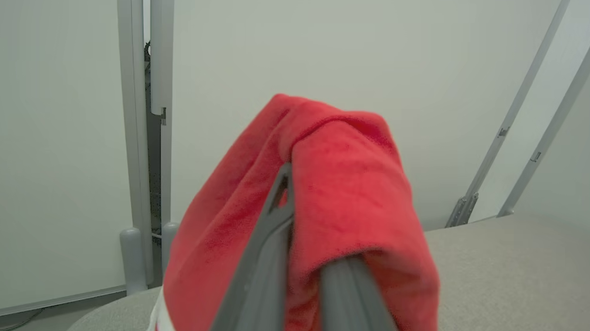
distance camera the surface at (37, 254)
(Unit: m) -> Approximately 0.536 metres.
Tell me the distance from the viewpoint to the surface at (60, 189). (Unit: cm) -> I'd say 49.5 centimetres.
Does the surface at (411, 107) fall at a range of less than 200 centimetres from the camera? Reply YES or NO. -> YES
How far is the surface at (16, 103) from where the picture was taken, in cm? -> 40.8 centimetres from the camera.
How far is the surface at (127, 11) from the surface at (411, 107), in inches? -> 24.6 inches or so.
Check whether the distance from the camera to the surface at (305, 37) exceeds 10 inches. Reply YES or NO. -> YES
